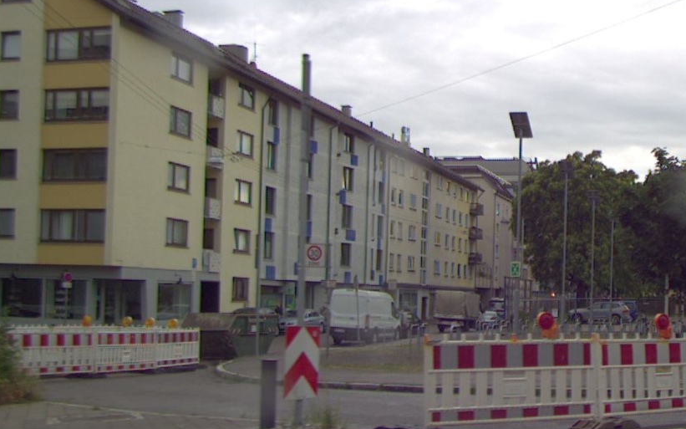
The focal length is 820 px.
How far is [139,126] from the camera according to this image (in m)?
43.0

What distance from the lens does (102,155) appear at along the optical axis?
135ft

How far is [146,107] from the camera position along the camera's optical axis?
143 feet

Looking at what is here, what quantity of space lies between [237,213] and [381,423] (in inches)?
1652

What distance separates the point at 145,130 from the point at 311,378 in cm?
3599

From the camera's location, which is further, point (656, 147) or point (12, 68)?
point (12, 68)

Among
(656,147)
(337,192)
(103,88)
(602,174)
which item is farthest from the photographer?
(602,174)

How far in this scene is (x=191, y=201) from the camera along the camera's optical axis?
4656 cm

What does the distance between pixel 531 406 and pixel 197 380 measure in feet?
32.1

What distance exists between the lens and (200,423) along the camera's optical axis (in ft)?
29.7

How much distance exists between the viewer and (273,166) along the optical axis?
54452mm

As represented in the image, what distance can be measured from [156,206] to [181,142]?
3.87m

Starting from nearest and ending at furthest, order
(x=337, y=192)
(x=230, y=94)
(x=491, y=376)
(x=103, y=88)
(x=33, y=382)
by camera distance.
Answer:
(x=33, y=382)
(x=491, y=376)
(x=103, y=88)
(x=230, y=94)
(x=337, y=192)

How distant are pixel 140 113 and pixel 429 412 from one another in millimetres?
36323

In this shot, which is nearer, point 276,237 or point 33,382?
point 33,382

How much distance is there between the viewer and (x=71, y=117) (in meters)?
42.3

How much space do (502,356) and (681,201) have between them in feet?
44.8

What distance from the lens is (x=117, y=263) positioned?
41.3 metres

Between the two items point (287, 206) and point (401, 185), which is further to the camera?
point (401, 185)

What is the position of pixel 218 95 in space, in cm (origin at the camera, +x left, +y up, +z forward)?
(671, 633, 4927)

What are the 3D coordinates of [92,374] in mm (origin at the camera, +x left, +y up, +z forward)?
(5672, -3587, 20258)

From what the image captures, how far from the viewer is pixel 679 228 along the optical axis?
65.7 feet

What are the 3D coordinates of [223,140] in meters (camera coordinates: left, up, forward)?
(6.51, 3.95, 49.40)
